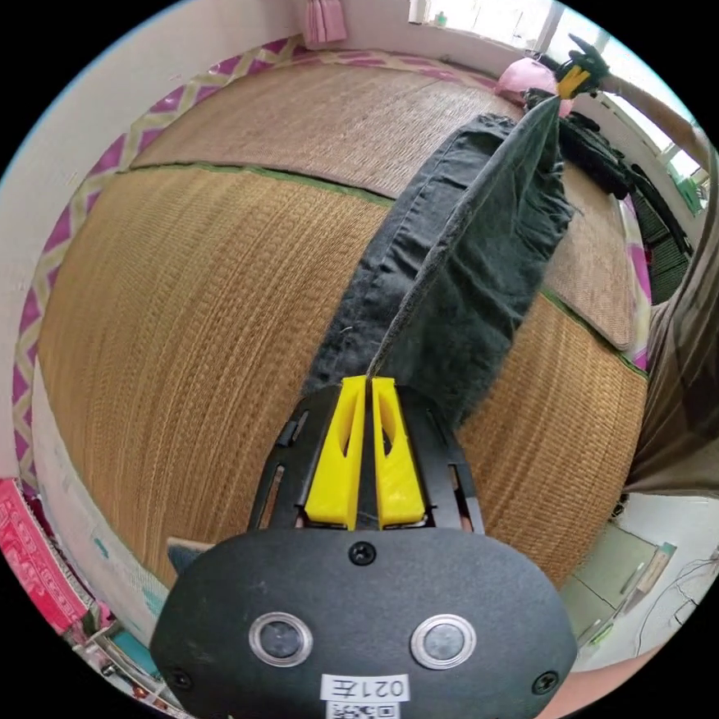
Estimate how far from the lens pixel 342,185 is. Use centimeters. Its depth is about 45 cm.
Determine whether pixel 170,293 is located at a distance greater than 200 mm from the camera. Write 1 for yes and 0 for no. 1
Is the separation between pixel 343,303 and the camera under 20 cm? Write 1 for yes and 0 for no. 0
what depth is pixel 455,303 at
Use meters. 0.35 m from the camera.
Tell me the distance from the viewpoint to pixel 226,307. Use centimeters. About 42 cm from the camera.
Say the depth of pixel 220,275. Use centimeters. Roughly 43 cm from the viewpoint.
